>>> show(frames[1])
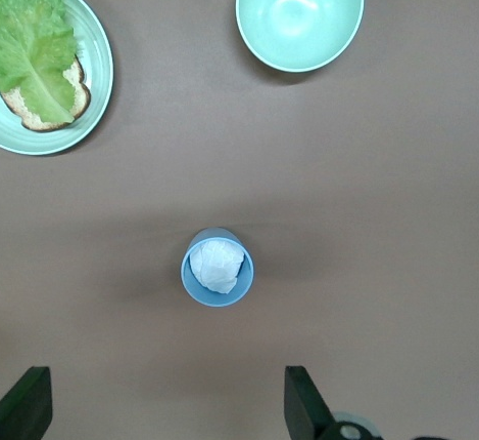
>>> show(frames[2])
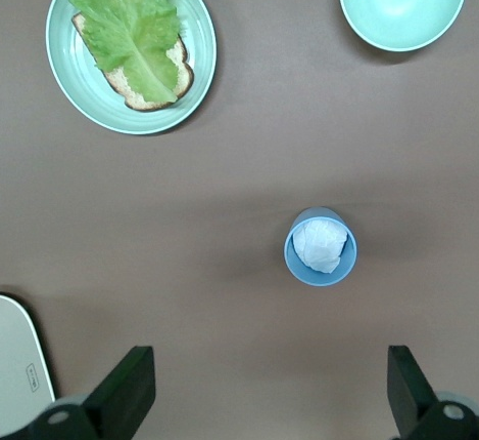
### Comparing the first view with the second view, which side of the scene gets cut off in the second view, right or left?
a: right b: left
a: right

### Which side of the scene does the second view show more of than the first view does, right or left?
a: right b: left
b: left

